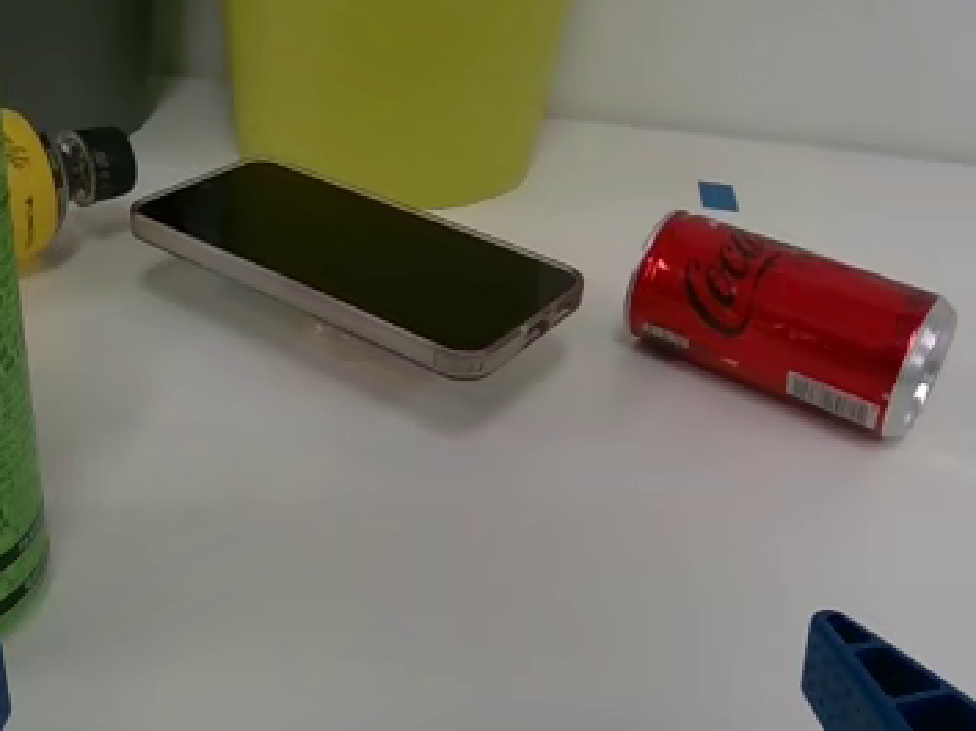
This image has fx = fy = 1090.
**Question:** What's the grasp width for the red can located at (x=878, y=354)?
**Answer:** About 5.1 centimetres.

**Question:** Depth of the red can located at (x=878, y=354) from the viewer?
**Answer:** About 35.7 centimetres from the camera.

